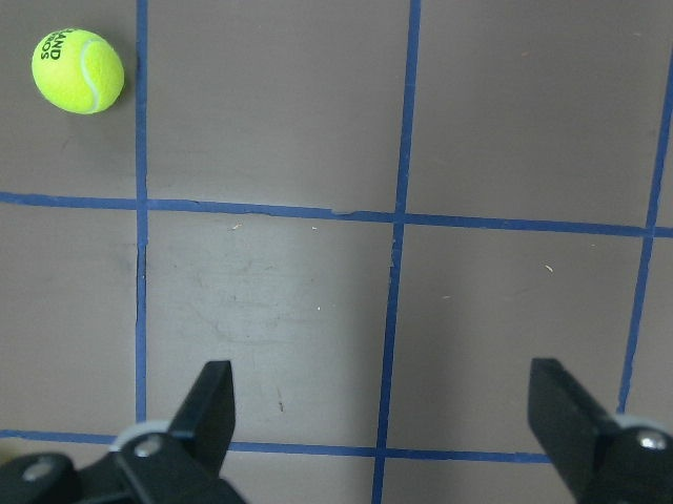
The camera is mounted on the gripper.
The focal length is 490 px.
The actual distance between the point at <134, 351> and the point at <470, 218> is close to 34 cm.
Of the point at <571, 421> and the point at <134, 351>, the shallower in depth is the point at <571, 421>.
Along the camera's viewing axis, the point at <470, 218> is 46 cm out.
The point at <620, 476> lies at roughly 9 cm from the camera.
